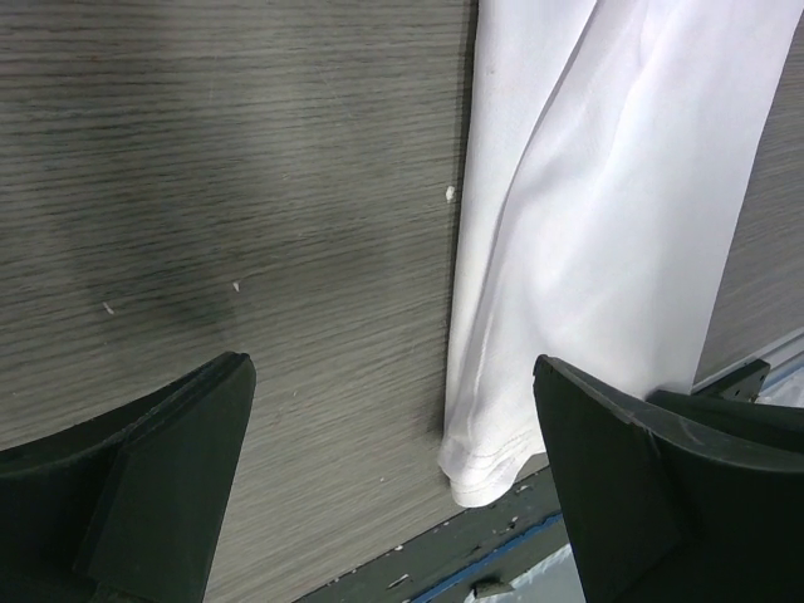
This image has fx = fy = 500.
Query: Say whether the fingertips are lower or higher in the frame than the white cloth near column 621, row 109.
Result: lower
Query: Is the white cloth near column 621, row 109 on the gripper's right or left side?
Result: right
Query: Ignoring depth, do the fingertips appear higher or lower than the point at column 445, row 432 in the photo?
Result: higher
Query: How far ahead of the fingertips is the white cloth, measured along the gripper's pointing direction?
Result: 10.5 centimeters
